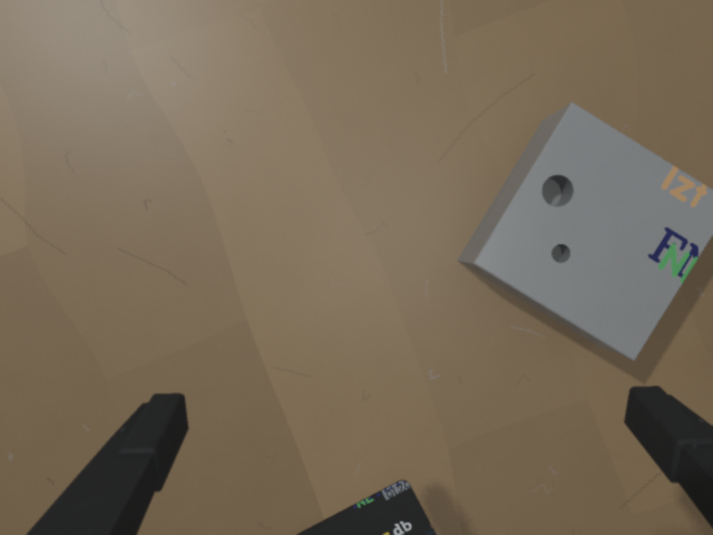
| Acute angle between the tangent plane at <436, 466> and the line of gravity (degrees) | 90 |
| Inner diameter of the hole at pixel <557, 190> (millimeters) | 10 |
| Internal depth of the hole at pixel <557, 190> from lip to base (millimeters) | 11 |
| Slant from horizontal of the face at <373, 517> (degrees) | 0 |
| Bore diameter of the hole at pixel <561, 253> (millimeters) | 6 |
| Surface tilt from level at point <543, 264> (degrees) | 0 |
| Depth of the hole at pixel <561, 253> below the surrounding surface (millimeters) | 8 |
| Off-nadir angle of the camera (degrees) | 3 |
